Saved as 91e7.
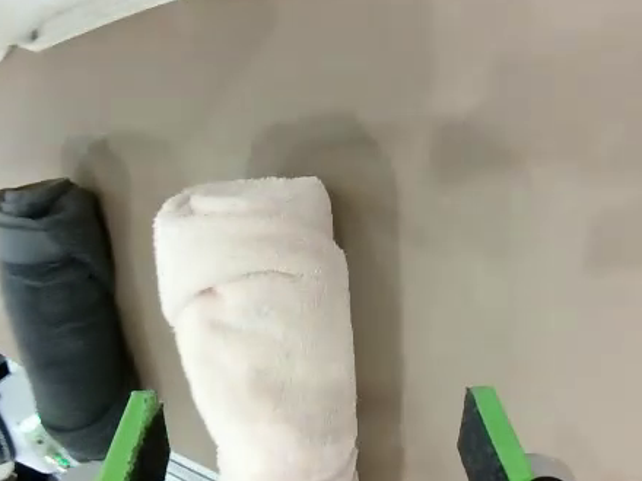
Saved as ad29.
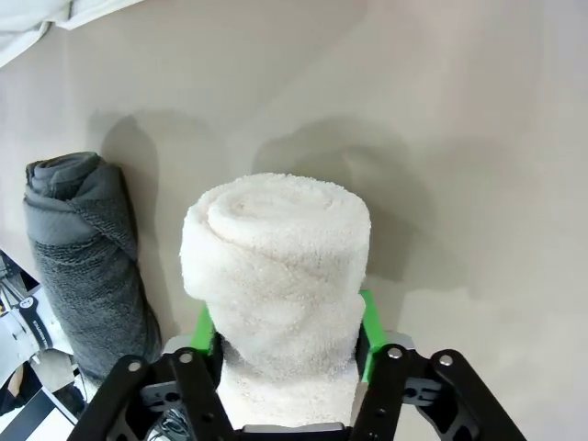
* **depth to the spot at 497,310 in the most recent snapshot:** 14.3 centimetres.
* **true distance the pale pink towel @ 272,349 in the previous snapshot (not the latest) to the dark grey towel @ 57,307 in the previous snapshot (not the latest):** 17.9 centimetres.
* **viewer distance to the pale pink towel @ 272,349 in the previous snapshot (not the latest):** 20.0 centimetres.
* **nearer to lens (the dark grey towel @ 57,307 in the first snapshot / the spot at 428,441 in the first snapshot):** The spot at 428,441 in the first snapshot.
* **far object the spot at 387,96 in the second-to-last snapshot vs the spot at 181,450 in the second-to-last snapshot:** The spot at 181,450 in the second-to-last snapshot.
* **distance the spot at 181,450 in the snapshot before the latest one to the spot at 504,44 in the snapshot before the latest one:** 35.2 centimetres.
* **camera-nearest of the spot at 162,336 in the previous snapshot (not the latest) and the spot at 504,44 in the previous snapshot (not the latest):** The spot at 504,44 in the previous snapshot (not the latest).
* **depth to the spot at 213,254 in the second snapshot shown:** 10.4 centimetres.
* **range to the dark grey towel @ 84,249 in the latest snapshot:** 17.2 centimetres.
